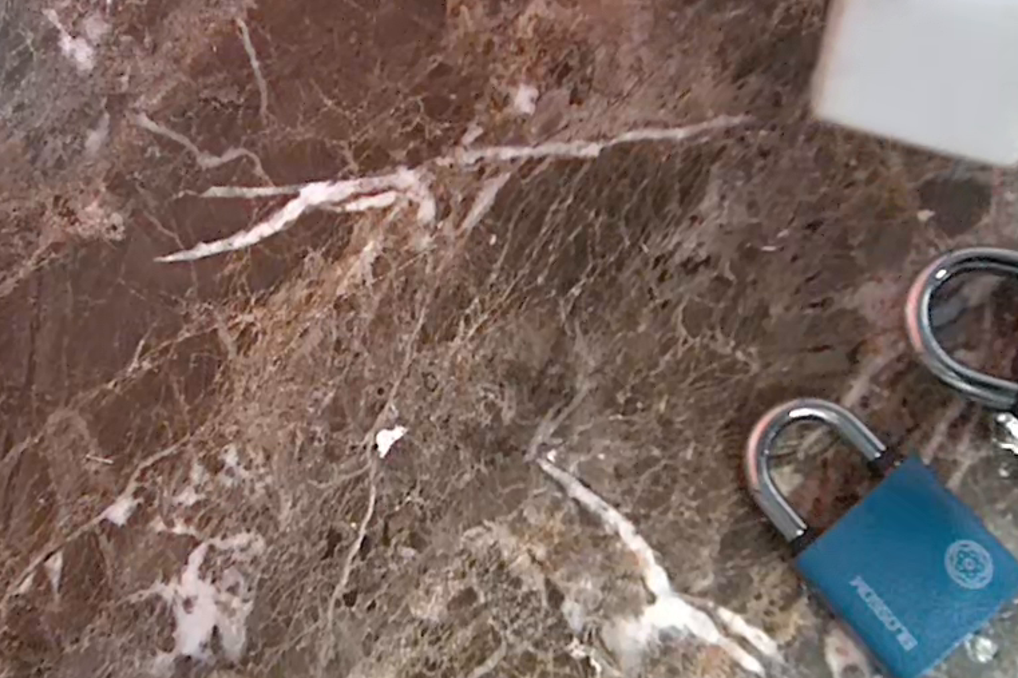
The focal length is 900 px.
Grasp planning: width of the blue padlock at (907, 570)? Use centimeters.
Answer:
3.7
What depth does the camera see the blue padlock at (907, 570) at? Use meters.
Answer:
0.201
